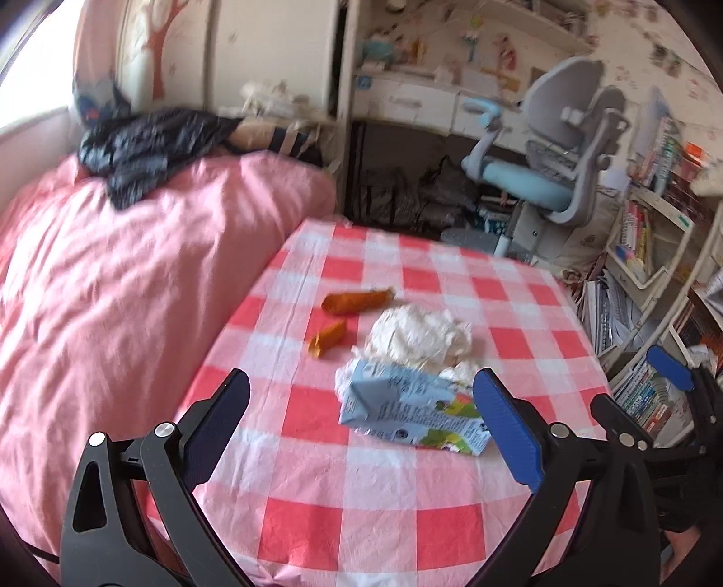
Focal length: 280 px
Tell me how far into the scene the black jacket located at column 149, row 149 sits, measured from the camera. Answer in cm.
49.6 cm

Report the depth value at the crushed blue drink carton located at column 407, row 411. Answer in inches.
7.9 in

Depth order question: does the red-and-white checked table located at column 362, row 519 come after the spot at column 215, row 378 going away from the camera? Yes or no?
No

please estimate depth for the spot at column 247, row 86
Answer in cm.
74.2 cm

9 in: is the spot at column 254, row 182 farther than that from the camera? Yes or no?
Yes

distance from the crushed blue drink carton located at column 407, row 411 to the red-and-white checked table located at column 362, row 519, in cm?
9.4 cm

